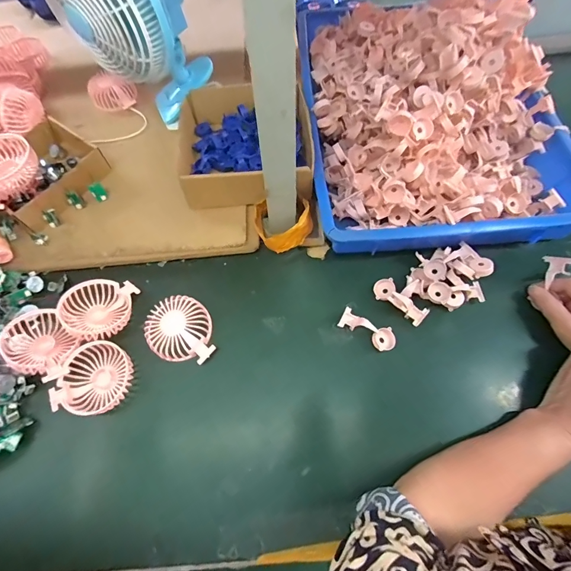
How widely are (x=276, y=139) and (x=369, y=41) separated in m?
0.35

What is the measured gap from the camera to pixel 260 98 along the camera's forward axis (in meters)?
0.31

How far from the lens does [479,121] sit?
50.2 cm

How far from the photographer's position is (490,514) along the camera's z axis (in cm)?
33.6

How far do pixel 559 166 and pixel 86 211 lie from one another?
2.362 feet

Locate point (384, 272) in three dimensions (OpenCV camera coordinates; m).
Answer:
(0.142, -0.021, 0.498)

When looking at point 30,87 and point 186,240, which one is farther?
point 30,87

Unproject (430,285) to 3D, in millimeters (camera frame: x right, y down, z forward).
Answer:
(198, -3, 476)

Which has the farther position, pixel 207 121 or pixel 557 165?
pixel 207 121

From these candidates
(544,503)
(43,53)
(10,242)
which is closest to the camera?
(544,503)

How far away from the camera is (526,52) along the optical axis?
0.46 metres

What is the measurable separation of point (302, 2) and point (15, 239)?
2.549ft

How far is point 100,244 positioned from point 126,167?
0.14m

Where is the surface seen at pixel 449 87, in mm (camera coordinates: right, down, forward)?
(229, -280, 472)

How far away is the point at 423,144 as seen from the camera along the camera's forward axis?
0.46 metres

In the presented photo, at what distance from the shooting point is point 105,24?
406mm

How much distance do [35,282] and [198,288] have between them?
246mm

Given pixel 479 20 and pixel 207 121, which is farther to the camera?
pixel 207 121

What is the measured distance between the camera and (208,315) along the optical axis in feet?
1.57

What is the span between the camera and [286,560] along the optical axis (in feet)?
1.24

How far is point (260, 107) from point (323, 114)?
0.25 m

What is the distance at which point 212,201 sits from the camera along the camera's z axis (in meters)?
0.51

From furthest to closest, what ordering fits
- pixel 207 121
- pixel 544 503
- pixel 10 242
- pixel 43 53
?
pixel 43 53, pixel 207 121, pixel 10 242, pixel 544 503
